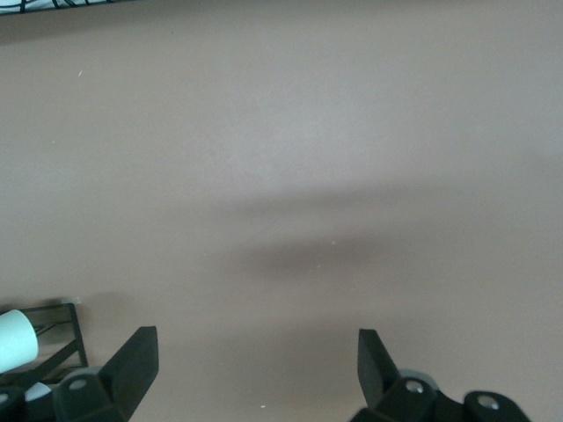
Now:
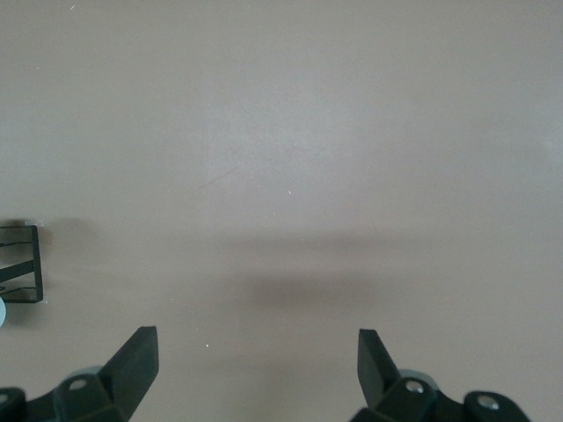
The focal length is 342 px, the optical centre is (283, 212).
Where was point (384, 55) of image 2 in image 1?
[423, 82]
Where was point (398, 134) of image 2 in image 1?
[446, 167]
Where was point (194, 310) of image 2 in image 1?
[246, 372]
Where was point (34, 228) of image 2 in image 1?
[71, 305]
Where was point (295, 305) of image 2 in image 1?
[350, 357]
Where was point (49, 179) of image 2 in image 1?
[80, 255]
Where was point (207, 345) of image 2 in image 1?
[263, 406]
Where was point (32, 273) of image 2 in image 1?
[77, 352]
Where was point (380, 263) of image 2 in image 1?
[438, 305]
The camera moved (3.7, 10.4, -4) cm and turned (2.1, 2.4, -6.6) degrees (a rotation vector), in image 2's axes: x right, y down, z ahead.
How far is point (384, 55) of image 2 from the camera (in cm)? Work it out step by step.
In image 1: (423, 82)
Lens distortion: small
Without the rotation = (423, 82) rotated by (-2.1, -2.4, 6.6) degrees = (418, 114)
Shift in y = 114 − 55 = 59 px
Pixels from centre = 114 − 212 = -98 px
Depth = (focal length × move down − pixels from centre × move ahead) ÷ shift = (342 × 10.4 − (-98) × (-4)) ÷ 59 = (3556.8 − 392) ÷ 59 = 3164.8 ÷ 59 = 53.6 cm
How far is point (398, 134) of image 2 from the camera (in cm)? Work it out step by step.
In image 1: (446, 167)
Lens distortion: small
Without the rotation = (446, 167) rotated by (-2.1, -2.4, 6.6) degrees = (432, 198)
Shift in y = 198 − 134 = 64 px
Pixels from centre = 198 − 212 = -14 px
Depth = (focal length × move down − pixels from centre × move ahead) ÷ shift = (342 × 10.4 − (-14) × (-4)) ÷ 64 = (3556.8 − 56) ÷ 64 = 3500.8 ÷ 64 = 54.7 cm
